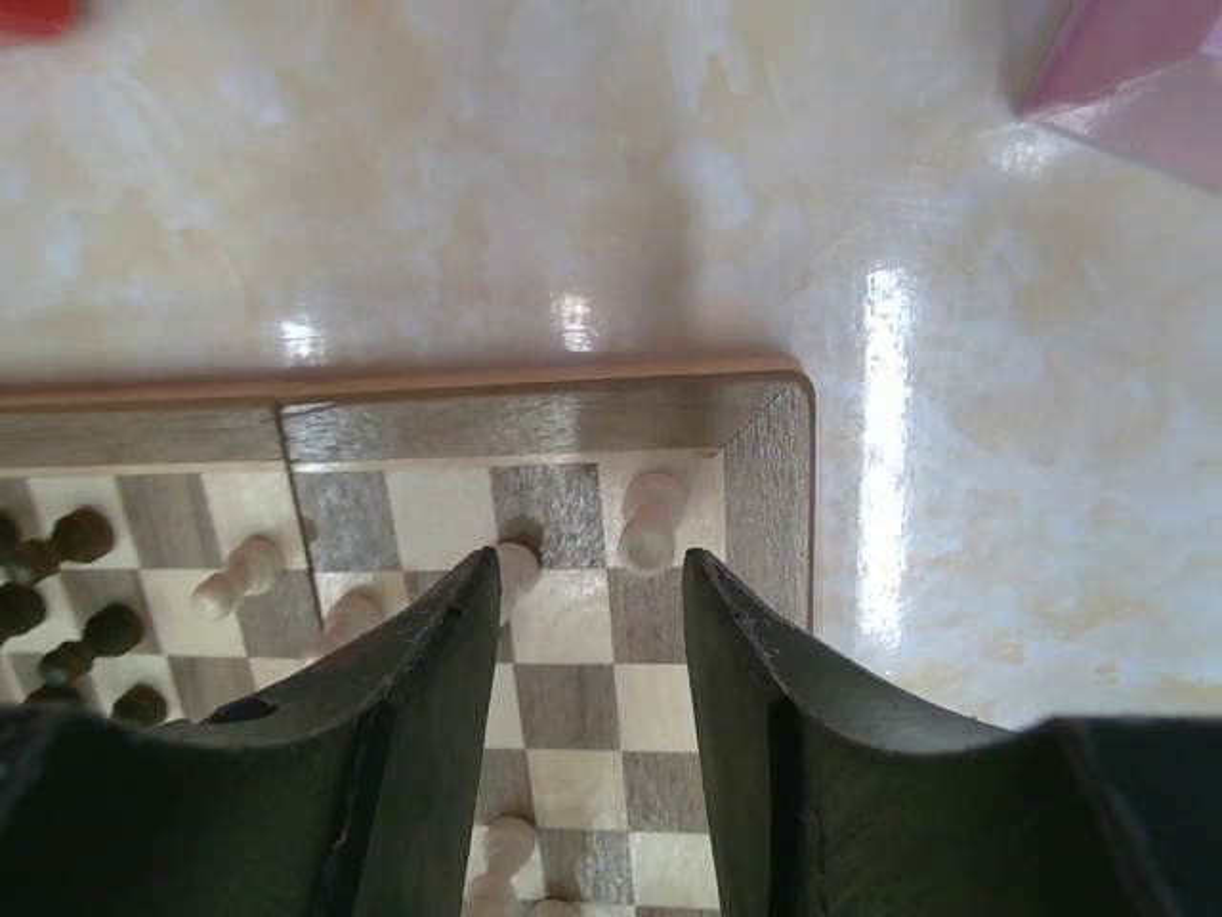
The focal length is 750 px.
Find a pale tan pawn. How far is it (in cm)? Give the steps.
Pixel: (252, 572)
Opposite edges: (204, 617), (276, 546)
Span in the image = √((276 − 204)² + (617 − 546)²) = 101 px
Real span ≈ 2.8 cm
Distance = focal length × real span / span in the image = 750 × 2.8 / 101 = 20.8 cm
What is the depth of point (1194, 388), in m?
0.20
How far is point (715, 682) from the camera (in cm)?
10.7
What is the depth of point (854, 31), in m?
0.18
